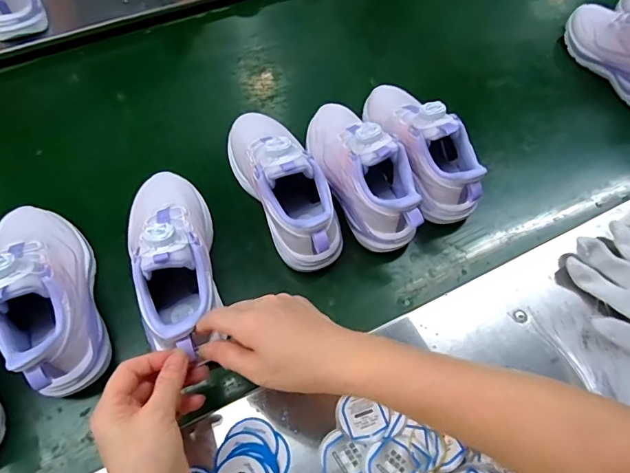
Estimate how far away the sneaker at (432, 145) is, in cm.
53.3
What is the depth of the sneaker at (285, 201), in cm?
49.3
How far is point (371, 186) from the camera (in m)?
0.478
